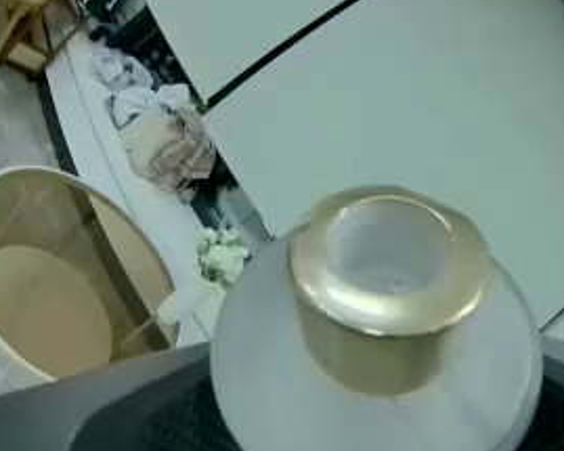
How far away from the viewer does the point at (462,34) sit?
113.5 cm

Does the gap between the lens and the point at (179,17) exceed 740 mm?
Yes

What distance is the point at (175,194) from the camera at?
156.3 cm

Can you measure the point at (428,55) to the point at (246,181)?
101.8 cm

